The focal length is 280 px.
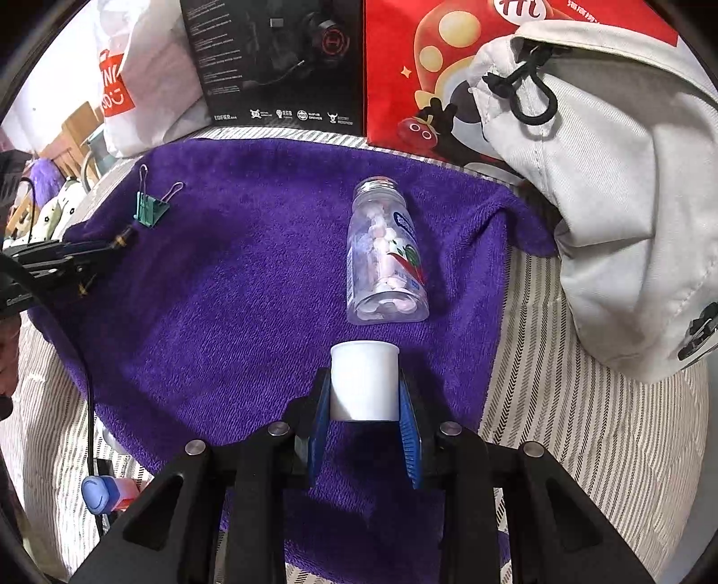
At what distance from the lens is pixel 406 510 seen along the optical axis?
99 mm

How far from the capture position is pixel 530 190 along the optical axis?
183 millimetres

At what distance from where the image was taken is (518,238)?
0.519ft

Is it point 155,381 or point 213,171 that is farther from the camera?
point 213,171

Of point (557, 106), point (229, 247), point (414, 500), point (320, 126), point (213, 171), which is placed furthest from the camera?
point (320, 126)

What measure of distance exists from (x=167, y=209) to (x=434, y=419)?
25.2 cm

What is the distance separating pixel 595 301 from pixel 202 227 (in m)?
0.263

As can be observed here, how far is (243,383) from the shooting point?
0.127 metres

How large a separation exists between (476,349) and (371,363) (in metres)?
0.043

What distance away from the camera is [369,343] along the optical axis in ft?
0.351

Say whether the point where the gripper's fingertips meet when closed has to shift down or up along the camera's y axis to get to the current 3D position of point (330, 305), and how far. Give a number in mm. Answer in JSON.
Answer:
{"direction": "up", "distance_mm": 37}

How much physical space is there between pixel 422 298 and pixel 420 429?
6.3 cm

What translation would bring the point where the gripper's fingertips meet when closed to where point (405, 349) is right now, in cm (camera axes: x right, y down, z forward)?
(1.9, -1.5, 0.4)

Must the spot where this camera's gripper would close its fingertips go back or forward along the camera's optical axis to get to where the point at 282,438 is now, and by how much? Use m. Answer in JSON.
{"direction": "back", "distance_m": 0.059}

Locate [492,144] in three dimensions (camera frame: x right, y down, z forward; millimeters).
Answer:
(69, -86, 118)

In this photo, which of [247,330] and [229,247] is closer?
[247,330]

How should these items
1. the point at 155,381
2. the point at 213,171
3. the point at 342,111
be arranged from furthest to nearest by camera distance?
1. the point at 342,111
2. the point at 213,171
3. the point at 155,381

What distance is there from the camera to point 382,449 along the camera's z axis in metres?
0.113

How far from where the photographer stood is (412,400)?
0.090 metres

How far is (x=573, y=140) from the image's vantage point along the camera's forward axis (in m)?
0.075

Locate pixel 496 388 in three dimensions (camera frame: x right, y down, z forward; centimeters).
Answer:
(6.9, 4.4, 12.9)

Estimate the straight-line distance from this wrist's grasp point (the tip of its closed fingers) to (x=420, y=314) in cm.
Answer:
4.1

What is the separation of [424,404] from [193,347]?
0.419ft

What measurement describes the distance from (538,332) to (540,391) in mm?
36

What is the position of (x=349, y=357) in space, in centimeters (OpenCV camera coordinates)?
(-0.6, 2.0, 10.6)

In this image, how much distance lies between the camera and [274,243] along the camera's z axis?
165 mm
